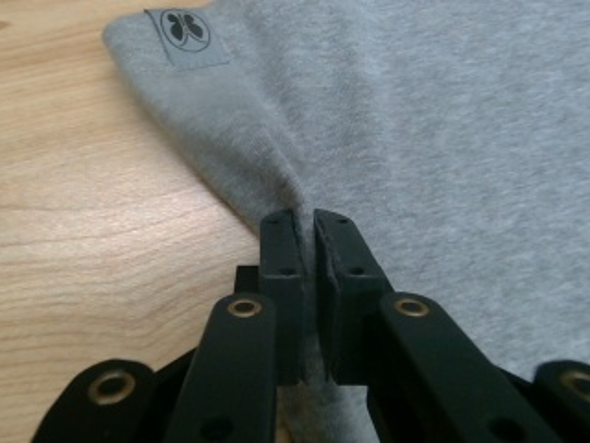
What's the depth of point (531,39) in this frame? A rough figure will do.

approx. 14 cm

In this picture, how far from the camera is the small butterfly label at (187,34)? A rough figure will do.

approx. 12 cm

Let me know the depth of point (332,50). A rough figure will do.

approx. 12 cm

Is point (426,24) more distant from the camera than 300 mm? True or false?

false

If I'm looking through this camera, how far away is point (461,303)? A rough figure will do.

approx. 10 cm

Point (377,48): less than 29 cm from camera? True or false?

true

